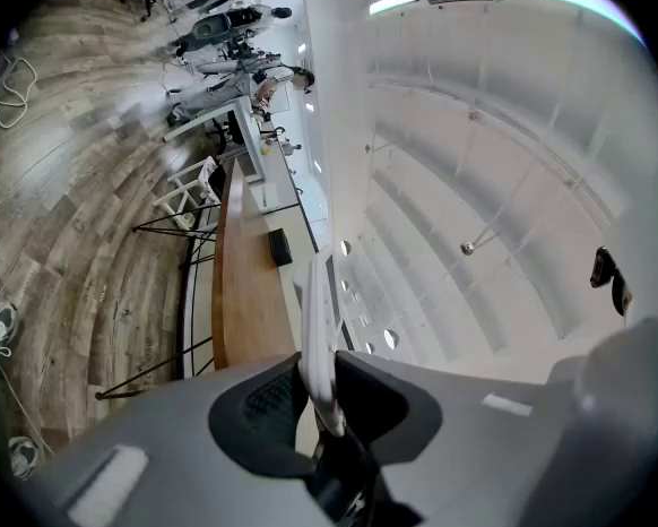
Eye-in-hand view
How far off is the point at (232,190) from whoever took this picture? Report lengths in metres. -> 0.54 meters.
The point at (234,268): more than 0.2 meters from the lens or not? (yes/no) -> Yes.
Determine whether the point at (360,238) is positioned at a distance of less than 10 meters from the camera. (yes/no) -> Yes.
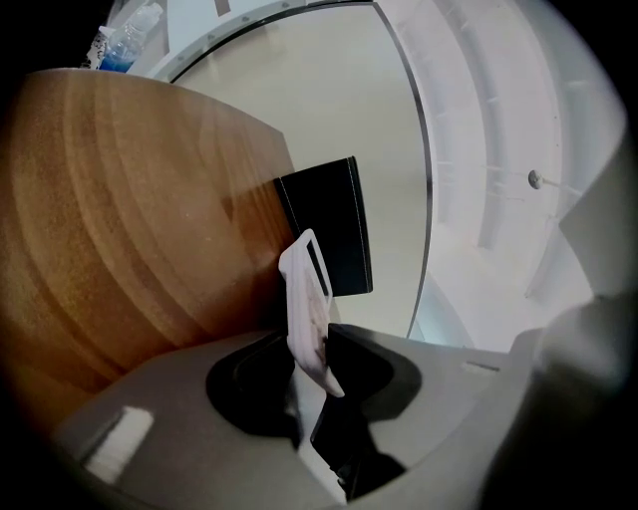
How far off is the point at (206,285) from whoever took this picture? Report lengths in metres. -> 0.06 meters.
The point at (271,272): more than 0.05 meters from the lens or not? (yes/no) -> Yes.
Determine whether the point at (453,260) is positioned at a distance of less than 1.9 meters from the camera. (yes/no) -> No.
